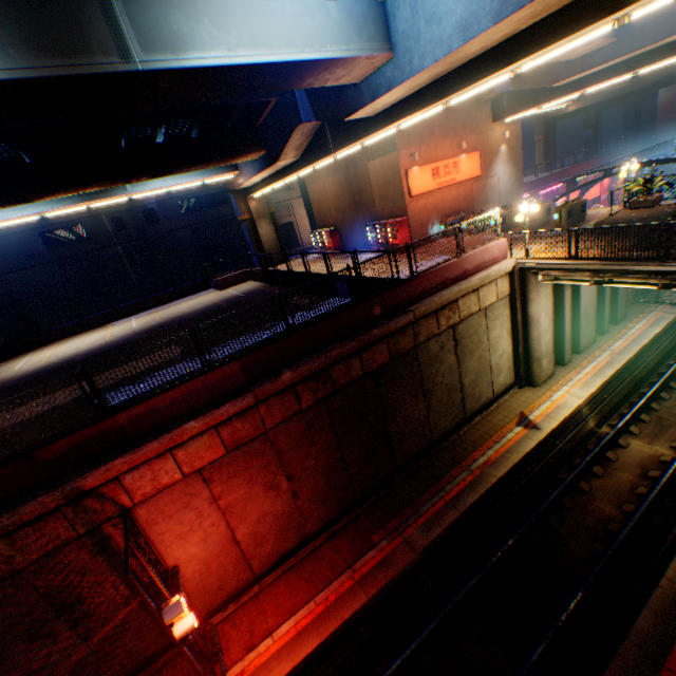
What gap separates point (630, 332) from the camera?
18.3 m

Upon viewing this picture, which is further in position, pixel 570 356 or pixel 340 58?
pixel 570 356

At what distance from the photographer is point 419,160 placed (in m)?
20.9

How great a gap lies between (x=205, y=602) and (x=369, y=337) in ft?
30.5

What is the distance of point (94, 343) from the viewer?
67.1 feet

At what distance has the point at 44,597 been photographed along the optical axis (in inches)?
307

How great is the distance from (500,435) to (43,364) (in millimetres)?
23617

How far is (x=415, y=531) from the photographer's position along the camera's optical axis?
1109 cm

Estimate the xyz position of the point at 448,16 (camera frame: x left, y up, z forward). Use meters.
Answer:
(-2.76, 8.05, 8.46)

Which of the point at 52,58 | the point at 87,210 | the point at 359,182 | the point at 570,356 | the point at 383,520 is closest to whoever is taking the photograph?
the point at 52,58

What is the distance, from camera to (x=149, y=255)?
37.6m

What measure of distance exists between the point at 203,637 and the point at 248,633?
142cm

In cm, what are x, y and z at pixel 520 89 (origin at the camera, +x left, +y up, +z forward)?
(-1078, 1472, 2000)

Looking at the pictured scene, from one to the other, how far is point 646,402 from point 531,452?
6.56 meters

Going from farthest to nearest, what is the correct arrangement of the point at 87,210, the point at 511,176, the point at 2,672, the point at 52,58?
the point at 87,210 → the point at 511,176 → the point at 2,672 → the point at 52,58

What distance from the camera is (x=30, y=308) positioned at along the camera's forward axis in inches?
1239

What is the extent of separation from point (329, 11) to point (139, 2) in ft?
15.3

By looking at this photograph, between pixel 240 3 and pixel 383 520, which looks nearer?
pixel 240 3

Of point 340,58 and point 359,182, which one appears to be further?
point 359,182

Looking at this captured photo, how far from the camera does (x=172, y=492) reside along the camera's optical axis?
8.85 metres

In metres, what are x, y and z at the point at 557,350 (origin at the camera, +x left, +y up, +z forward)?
(-11.01, -0.61, 16.98)

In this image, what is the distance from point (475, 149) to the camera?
23234mm

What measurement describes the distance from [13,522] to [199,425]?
12.9 feet
